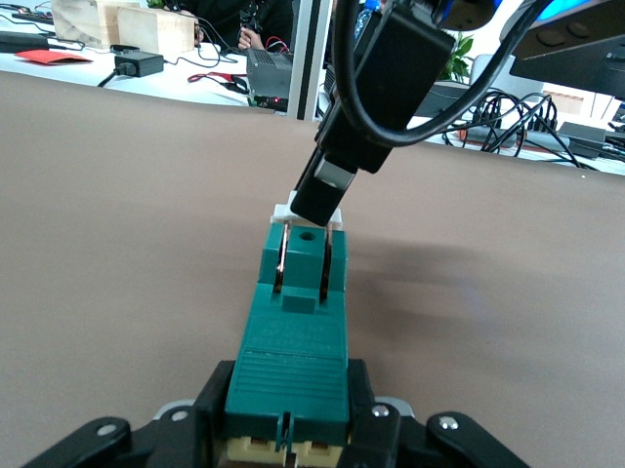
### Which of the surface at (131, 66) and the surface at (352, 300) is the camera farther from?
the surface at (131, 66)

### Need depth of the surface at (121, 253) from the camera. (Unit: mm)
229 mm

### Taking depth into account, what's the distance between the surface at (352, 300) and the surface at (121, 253) in mm?
142 mm

### What's the depth of the surface at (72, 23) in this frame in mm?
841 mm

